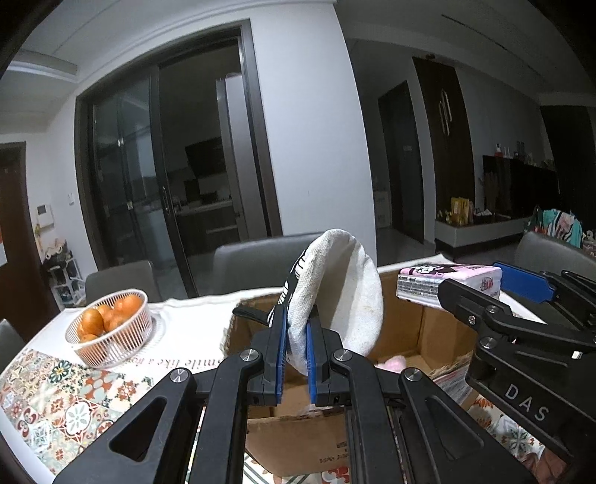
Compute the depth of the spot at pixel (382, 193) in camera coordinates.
10.6 feet.

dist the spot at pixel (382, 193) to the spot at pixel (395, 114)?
4.1 feet.

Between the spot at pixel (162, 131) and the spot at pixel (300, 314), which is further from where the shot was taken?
The spot at pixel (162, 131).

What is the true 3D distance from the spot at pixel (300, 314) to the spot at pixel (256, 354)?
0.1 feet.

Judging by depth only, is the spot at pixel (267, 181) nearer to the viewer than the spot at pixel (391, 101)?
Yes.

